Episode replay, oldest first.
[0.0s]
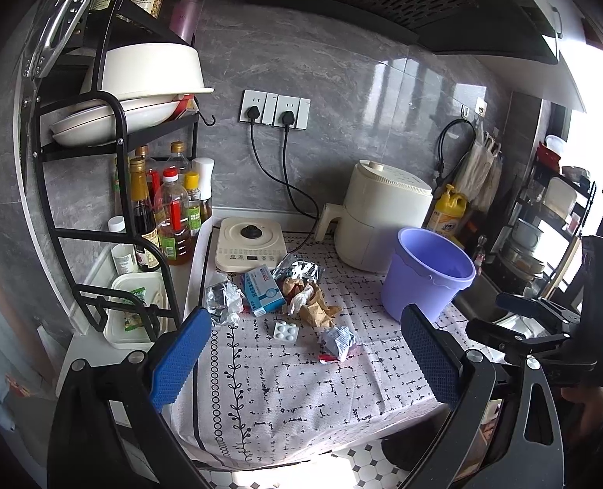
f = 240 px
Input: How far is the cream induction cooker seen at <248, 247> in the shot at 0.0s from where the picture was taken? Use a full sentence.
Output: The picture puts the cream induction cooker seen at <248, 247> in the shot at 0.0s at a depth of 57.1 centimeters.
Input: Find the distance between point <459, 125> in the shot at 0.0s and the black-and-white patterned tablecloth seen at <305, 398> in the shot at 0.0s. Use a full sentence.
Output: Point <459, 125> in the shot at 0.0s and the black-and-white patterned tablecloth seen at <305, 398> in the shot at 0.0s sit about 93.4 centimeters from each other.
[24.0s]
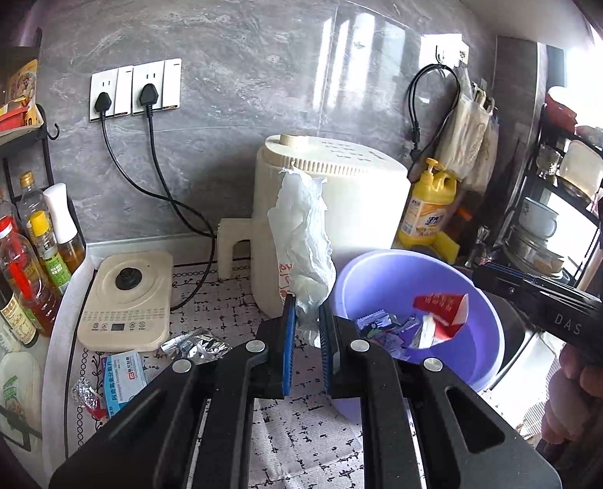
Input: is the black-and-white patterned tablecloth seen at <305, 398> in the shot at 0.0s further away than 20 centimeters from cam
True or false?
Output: True
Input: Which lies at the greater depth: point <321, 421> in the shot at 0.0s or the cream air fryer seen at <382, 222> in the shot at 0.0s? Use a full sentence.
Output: Ranking point <321, 421> in the shot at 0.0s and the cream air fryer seen at <382, 222> in the shot at 0.0s by depth, the farther comes out as the cream air fryer seen at <382, 222> in the shot at 0.0s.
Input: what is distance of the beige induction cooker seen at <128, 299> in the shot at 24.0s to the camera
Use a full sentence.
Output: The z-distance from the camera to the beige induction cooker seen at <128, 299> in the shot at 24.0s is 31.4 centimeters.
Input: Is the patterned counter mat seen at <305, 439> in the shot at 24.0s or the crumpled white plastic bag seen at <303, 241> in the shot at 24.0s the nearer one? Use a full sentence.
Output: Of the patterned counter mat seen at <305, 439> in the shot at 24.0s and the crumpled white plastic bag seen at <303, 241> in the shot at 24.0s, the lower depth value goes to the crumpled white plastic bag.
